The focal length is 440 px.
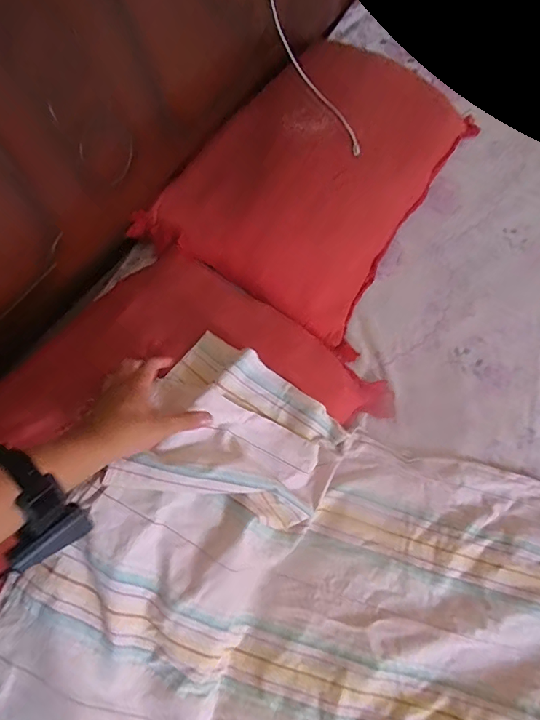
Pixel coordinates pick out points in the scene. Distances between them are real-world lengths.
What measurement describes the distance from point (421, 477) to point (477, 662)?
0.242m

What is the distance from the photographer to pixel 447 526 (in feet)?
2.099

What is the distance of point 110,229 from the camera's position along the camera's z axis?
680 mm

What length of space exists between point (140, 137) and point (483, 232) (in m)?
0.656

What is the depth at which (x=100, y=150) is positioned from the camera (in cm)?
61.3

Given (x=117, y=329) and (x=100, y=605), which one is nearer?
(x=100, y=605)

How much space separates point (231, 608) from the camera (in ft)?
1.745

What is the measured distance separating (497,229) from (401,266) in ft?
0.781

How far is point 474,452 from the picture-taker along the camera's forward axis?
688mm

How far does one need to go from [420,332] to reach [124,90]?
59.0cm

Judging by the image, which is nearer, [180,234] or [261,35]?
[180,234]

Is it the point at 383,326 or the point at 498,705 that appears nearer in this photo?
the point at 498,705

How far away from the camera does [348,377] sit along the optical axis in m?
0.694

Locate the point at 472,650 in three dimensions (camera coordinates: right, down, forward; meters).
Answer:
(0.269, 0.386, 0.580)

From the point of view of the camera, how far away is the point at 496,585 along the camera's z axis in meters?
0.611

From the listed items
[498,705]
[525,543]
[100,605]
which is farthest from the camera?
[525,543]

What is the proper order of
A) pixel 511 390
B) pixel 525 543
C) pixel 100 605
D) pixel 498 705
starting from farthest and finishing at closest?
pixel 511 390, pixel 525 543, pixel 498 705, pixel 100 605

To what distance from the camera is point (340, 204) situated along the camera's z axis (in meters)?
0.735

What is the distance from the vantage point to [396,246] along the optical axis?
814 millimetres

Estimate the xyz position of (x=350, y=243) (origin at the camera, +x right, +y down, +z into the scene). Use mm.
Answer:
(139, -201, 754)

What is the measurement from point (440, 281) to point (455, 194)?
20.6 cm

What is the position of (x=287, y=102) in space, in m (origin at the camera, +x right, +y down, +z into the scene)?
(0.030, -0.446, 0.758)

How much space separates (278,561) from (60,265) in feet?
1.688
